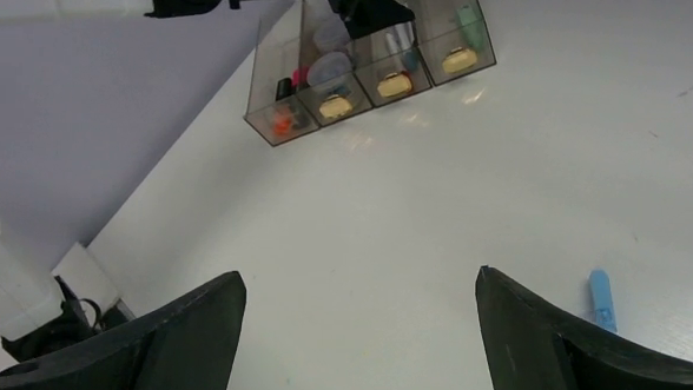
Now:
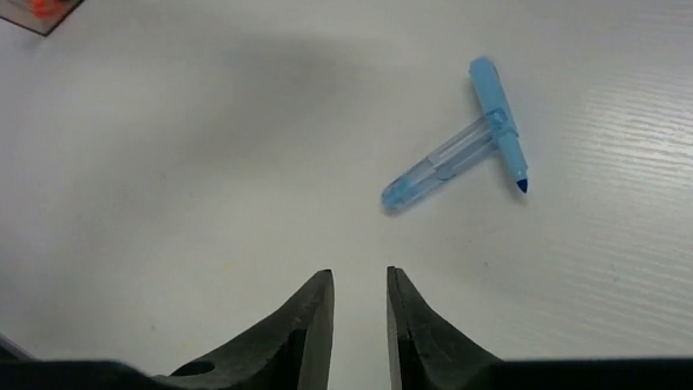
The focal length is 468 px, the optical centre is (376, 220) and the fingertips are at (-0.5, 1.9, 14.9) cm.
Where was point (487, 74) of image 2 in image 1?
[602, 282]
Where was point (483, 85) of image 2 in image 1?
[598, 289]
